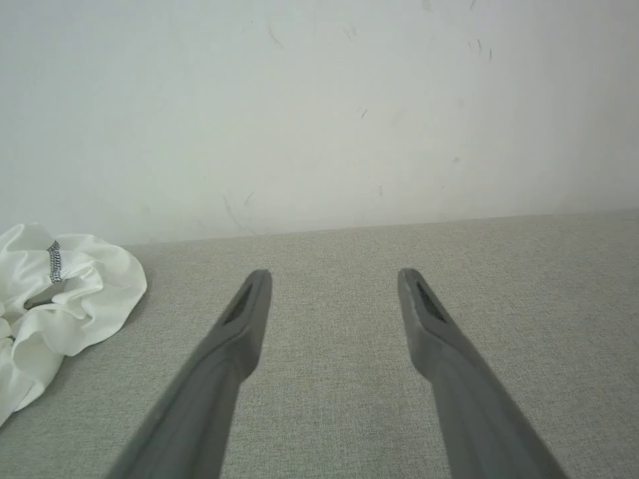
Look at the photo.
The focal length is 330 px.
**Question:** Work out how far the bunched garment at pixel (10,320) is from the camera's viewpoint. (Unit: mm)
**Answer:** 293 mm

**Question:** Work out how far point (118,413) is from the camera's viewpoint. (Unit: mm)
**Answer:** 240 mm

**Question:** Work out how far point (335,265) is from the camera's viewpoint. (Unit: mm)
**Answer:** 366 mm

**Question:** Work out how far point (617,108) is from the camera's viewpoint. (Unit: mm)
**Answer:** 469 mm

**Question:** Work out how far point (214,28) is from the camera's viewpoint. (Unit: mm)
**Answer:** 432 mm

